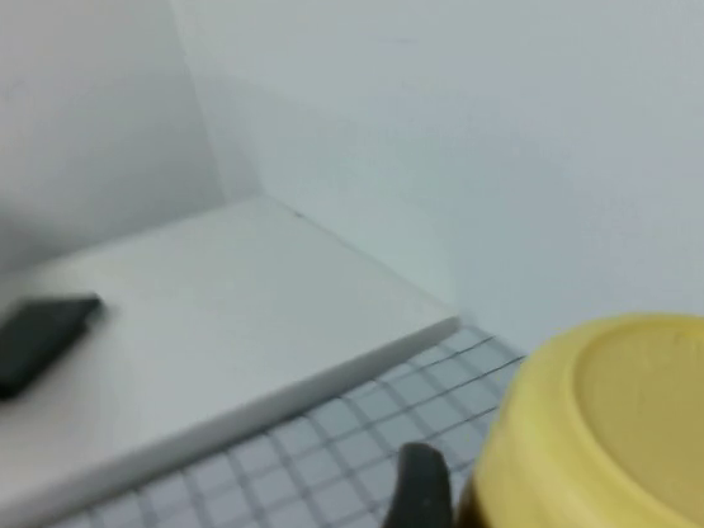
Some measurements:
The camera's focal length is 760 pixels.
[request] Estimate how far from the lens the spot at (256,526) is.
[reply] 0.617 m.
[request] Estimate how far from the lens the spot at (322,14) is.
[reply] 0.905 m.
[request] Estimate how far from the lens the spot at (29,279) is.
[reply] 1.240 m.
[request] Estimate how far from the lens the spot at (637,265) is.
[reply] 0.587 m.
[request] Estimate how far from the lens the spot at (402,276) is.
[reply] 0.981 m.
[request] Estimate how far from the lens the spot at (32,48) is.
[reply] 1.243 m.
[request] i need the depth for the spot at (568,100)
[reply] 0.590 m.
